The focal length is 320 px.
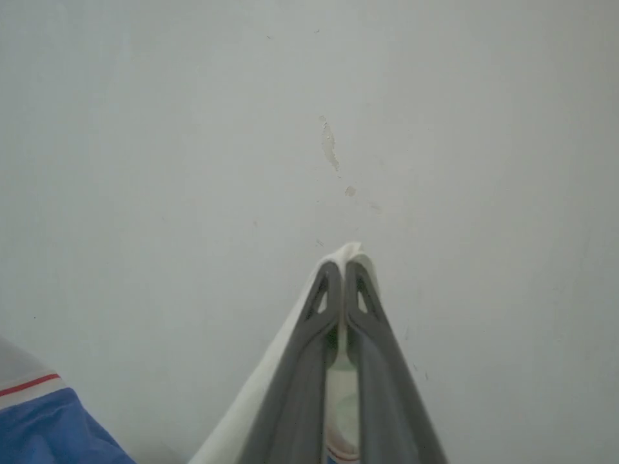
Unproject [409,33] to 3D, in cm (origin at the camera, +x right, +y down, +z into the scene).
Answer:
(14.2, -28.4, 43.7)

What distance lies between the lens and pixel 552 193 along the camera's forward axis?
1.280 ft

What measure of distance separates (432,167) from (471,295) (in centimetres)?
19.7

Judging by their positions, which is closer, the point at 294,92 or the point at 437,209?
the point at 437,209

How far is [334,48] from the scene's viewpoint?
478 millimetres

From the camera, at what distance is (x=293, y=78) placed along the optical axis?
50.7cm

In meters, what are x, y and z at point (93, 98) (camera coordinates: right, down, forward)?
(-0.429, -0.265, 0.661)

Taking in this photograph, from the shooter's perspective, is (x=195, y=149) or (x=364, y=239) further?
(x=195, y=149)

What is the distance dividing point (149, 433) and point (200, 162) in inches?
24.31

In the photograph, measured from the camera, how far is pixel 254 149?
54.7 cm

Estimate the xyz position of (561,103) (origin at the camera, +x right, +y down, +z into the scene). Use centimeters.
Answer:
(32.8, -16.8, 37.4)

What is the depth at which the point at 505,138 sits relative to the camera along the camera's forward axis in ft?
1.327

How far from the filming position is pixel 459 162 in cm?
43.0

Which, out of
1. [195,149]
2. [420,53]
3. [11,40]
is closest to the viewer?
[420,53]

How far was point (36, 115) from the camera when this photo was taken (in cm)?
72.8

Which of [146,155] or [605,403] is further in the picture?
[146,155]

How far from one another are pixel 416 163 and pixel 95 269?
2.245 ft

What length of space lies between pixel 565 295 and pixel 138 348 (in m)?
0.789

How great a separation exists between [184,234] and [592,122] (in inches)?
26.15

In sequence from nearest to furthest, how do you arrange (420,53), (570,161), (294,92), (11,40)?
(570,161) → (420,53) → (294,92) → (11,40)

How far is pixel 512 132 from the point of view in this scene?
0.401 m

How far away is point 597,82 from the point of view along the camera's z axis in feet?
1.169

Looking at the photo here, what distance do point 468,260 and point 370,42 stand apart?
1.155 feet
